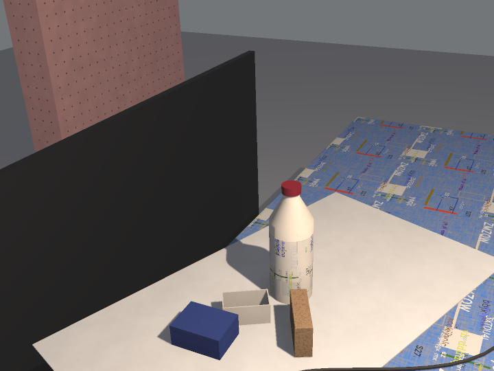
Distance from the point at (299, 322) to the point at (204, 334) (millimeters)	135
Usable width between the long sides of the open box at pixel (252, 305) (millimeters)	37
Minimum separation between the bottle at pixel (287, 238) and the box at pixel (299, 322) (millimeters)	30
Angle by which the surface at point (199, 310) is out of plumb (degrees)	90
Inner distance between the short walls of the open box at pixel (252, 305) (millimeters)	69
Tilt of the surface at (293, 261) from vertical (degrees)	0
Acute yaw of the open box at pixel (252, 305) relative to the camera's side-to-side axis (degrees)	4
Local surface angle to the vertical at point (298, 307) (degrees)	90
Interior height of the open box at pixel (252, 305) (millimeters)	33
